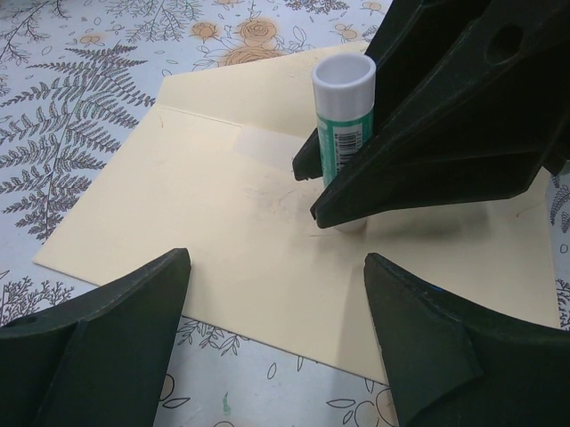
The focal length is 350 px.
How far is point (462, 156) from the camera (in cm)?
11.7
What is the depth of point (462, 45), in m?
0.096
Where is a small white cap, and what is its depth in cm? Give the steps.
Location: (345, 76)
Edges: (343, 52), (343, 120)
Span in the image = 120 - 52 = 68 px
Physical span ≈ 2.2 cm
Distance from the camera = focal length · physical span / span in the image = 350 · 2.2 / 68 = 11.3 cm
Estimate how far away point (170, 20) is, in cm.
26.3
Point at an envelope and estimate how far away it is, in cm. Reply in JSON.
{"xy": [200, 181], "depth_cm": 17.8}
